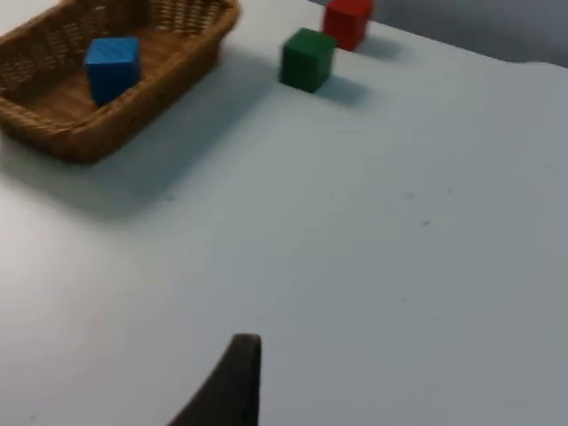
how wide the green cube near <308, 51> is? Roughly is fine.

A gripper closing on the green cube near <308, 51> needs an opening of about 61 mm.

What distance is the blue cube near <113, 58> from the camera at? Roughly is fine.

Relative to the camera, the blue cube near <113, 58> sits at a depth of 578 mm.

